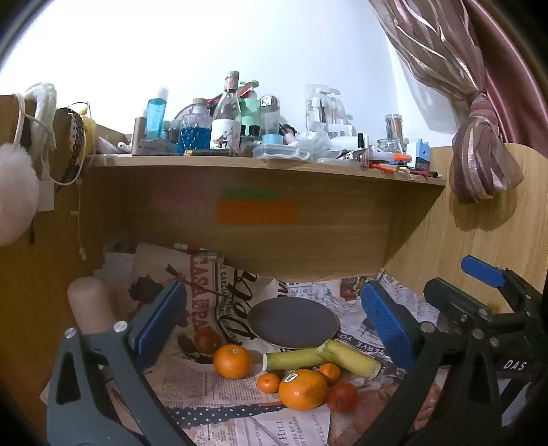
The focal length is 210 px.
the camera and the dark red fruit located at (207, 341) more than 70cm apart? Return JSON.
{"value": false}
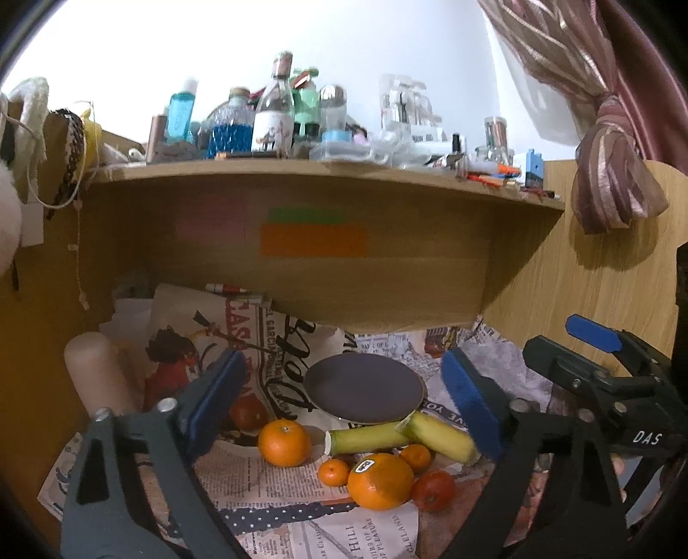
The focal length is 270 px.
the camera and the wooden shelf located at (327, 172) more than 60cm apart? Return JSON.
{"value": false}
